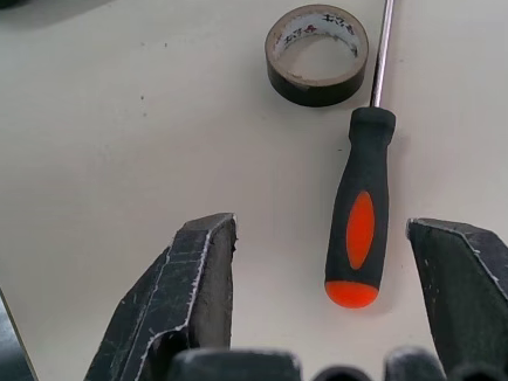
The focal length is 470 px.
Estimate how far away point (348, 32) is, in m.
0.243
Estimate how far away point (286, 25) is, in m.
0.241
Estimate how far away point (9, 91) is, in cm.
24.4
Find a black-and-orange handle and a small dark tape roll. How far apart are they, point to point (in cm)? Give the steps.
Black-and-orange handle: at (354, 267), depth ≈ 18.9 cm
Small dark tape roll: at (310, 20), depth ≈ 24.4 cm
Difference in the image plane ≈ 12.5 cm
Depth difference = 24.4 - 18.9 = 5.5 cm
Total distance = √(difference in the image plane² + depth difference²) = √(12.5² + 5.5²) = 13.7 cm
